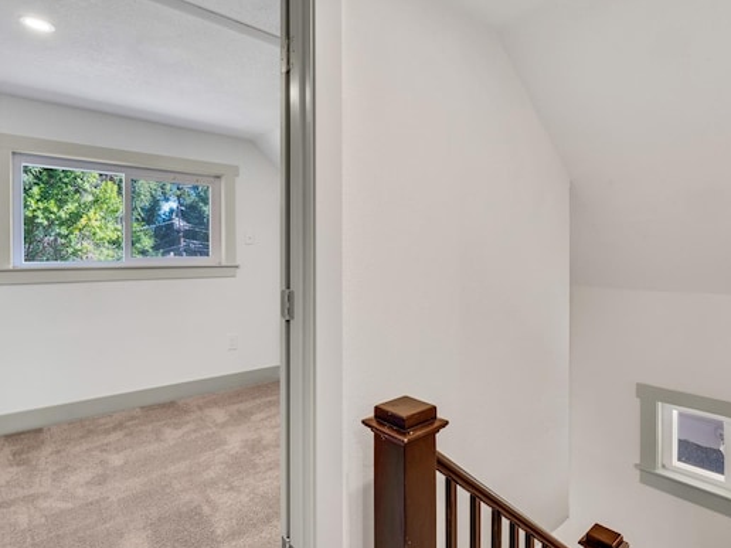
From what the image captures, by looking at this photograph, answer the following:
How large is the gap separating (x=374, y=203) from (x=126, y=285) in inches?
112

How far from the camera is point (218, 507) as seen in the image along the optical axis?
2.20 m

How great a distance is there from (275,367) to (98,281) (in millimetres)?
1677

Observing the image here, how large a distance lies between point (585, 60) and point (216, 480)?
2.73 m

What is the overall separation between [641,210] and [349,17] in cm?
180

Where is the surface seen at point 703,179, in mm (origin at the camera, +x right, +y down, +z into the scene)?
(1504, -422, 1932)

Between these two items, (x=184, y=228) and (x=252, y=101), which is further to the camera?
(x=184, y=228)

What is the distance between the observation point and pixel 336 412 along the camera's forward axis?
1222 mm

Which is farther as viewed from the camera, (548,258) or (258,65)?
(258,65)

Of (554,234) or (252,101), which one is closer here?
(554,234)

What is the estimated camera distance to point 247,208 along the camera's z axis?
159 inches

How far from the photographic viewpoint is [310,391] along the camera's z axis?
1.18 metres

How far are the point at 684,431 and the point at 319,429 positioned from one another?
2.74 m

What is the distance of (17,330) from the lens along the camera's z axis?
3.03 meters

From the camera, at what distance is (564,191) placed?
2231 millimetres

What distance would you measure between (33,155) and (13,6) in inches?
59.3

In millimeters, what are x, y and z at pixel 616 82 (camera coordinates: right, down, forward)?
(1031, -783, 1788)

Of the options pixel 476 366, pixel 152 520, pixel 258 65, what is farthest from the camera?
pixel 258 65

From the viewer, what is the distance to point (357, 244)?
4.23ft

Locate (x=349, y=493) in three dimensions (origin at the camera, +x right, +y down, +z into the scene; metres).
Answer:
(-0.05, 0.64, 1.28)

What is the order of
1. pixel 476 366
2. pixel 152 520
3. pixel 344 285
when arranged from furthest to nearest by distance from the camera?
pixel 152 520 > pixel 476 366 > pixel 344 285

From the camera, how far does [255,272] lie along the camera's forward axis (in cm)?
413

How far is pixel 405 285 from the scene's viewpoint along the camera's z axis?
143 cm
